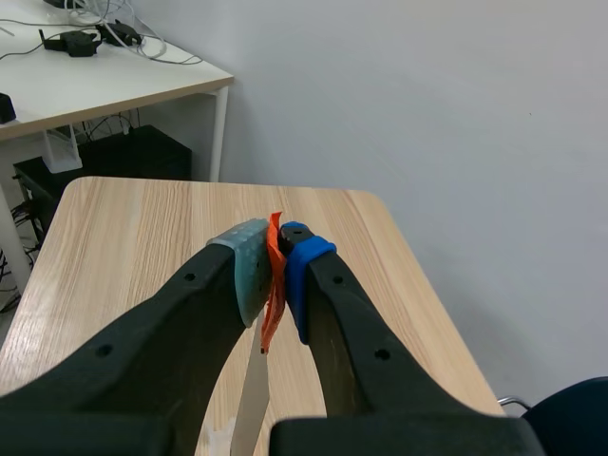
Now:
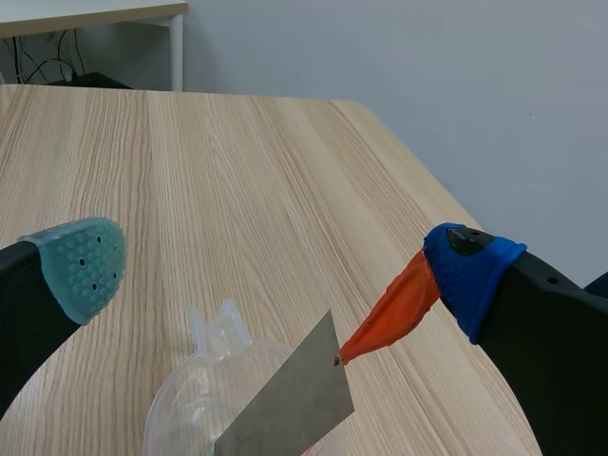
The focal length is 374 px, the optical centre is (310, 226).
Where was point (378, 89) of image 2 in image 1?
[395, 170]
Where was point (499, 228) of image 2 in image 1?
[499, 305]
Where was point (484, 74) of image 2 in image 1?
[490, 171]
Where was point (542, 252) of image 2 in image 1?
[539, 332]
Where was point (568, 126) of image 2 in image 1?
[565, 226]
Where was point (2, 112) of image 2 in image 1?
[81, 206]
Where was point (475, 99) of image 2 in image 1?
[481, 190]
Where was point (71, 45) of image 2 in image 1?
hidden
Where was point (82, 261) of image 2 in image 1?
on the gripper
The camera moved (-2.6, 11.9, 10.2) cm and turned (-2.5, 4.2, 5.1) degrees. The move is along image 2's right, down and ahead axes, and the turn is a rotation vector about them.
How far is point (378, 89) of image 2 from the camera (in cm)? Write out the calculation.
In image 1: (395, 170)
Lens distortion: small
Without the rotation = (395, 170) rotated by (2.5, -4.2, -5.1) degrees = (361, 148)
Parallax in y = 148 - 89 = 59 px
Pixels from centre = 148 - 226 = -78 px
Depth = (focal length * move down - pixels from centre * move ahead) / parallax = (374 * 11.9 - (-78) * 10.2) / 59 = (4450.6 - (-795.6)) / 59 = 5246.2 / 59 = 88.9 cm
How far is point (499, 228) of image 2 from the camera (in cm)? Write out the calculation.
In image 1: (499, 305)
Lens distortion: small
Without the rotation = (499, 305) rotated by (2.5, -4.2, -5.1) degrees = (470, 271)
Parallax in y = 271 - 228 = 43 px
Pixels from centre = 271 - 226 = 45 px
Depth = (focal length * move down - pixels from centre * move ahead) / parallax = (374 * 11.9 - 45 * 10.2) / 43 = (4450.6 - 459) / 43 = 3991.6 / 43 = 92.8 cm
